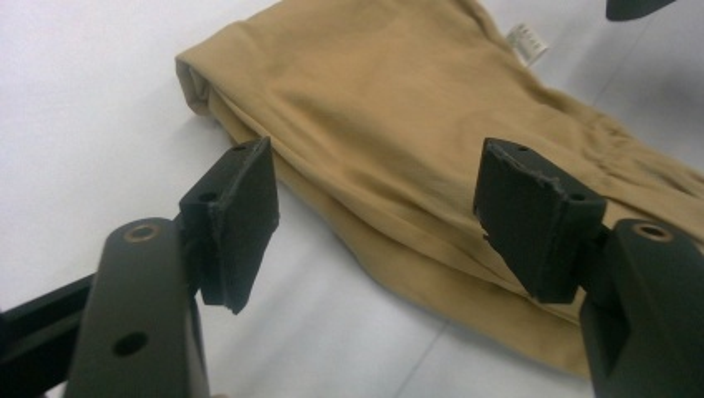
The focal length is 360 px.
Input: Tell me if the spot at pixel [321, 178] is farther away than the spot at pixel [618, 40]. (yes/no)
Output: No
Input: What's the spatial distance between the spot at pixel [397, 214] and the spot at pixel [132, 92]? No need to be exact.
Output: ~150 mm
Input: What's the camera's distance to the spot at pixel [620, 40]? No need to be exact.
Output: ~255 mm
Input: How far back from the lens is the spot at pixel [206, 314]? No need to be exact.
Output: ~141 mm
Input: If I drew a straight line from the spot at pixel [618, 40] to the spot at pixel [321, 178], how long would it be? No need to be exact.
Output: ~252 mm
